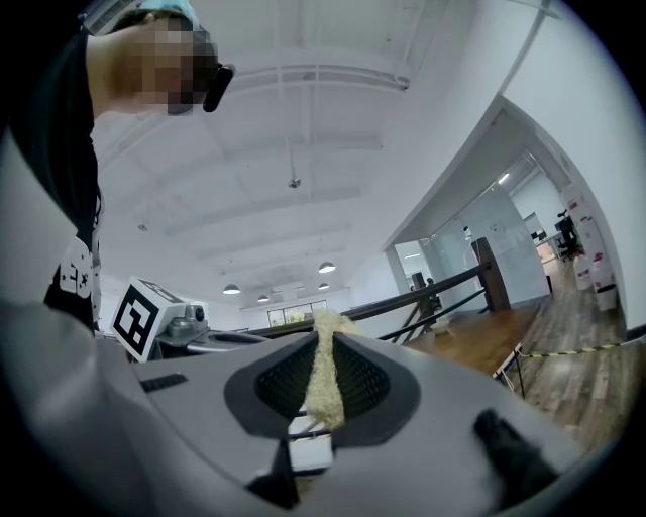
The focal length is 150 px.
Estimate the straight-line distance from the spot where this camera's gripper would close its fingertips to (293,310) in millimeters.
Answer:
7099

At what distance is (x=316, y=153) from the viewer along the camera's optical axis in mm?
2503

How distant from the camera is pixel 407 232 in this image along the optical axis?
363.8 cm

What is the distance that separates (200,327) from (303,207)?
12.781ft

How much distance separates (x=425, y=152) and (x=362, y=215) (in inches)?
100.57

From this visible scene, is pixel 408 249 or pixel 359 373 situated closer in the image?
pixel 359 373

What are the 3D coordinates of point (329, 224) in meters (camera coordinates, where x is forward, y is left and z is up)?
(4.623, -0.066, 1.062)

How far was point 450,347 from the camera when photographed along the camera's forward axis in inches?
19.87

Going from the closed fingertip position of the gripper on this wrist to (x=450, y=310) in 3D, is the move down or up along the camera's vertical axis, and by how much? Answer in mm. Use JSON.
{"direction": "down", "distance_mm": 357}

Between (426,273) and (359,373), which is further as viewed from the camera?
(426,273)

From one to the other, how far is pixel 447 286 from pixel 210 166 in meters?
3.778

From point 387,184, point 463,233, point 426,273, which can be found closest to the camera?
point 387,184

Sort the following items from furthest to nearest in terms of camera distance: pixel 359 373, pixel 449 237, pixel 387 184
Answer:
pixel 449 237 → pixel 387 184 → pixel 359 373

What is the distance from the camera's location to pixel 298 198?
348.1 centimetres

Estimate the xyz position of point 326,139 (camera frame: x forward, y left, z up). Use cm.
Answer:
(224.8, 1.6, 207.3)

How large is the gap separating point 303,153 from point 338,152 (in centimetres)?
68.7

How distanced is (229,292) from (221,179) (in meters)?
3.198

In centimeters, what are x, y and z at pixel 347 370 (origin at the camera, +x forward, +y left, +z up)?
(8.6, -1.3, -7.3)

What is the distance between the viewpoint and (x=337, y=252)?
20.207 ft

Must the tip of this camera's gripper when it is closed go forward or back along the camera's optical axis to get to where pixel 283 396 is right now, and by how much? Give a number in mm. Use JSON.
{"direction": "back", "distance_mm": 42}

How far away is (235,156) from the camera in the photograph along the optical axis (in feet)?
6.906

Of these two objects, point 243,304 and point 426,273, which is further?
point 243,304

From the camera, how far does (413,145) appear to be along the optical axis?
1.713 metres

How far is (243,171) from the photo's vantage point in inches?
96.55

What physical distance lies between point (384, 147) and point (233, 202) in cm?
334.7

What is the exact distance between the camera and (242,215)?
3448 millimetres

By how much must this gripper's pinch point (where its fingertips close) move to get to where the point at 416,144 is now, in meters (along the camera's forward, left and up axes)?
(1.546, -1.251, 1.652)
